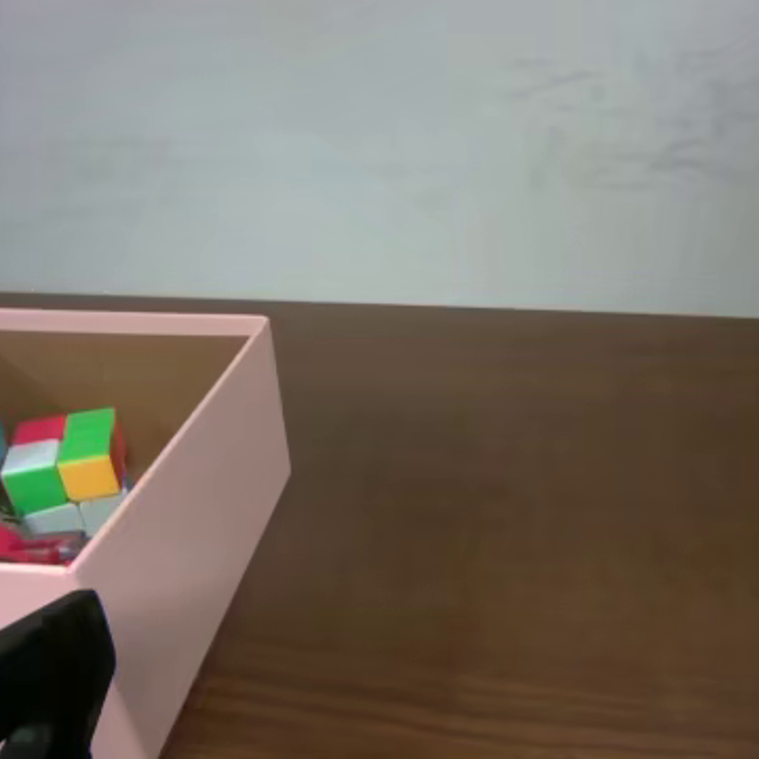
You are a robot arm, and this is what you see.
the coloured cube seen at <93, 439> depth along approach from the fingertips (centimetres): 24
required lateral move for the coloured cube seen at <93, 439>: left
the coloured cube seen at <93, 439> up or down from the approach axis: down
